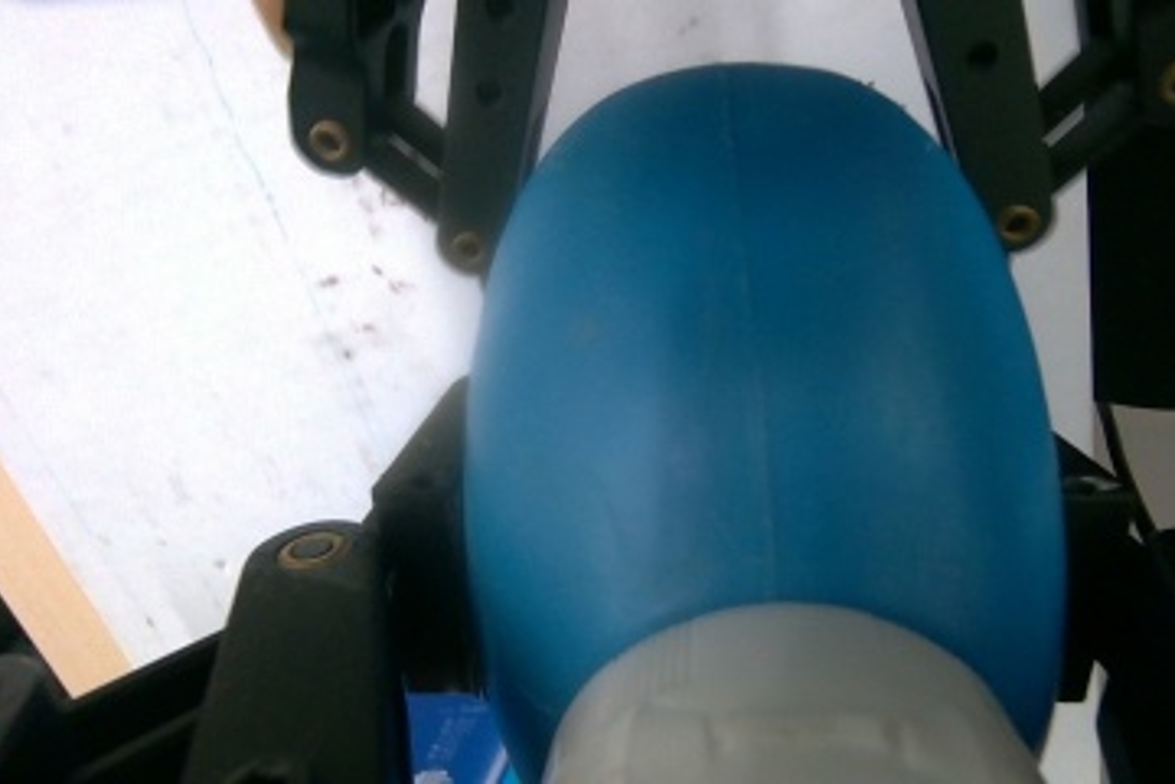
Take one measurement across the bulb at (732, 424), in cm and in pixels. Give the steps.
True span ≈ 5.9 cm
Opposite edges: (468, 424), (1049, 424)
Span in pixels = 1049 - 468 = 581 px
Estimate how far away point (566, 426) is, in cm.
6.8
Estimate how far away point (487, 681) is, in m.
0.077
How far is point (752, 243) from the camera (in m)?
0.068
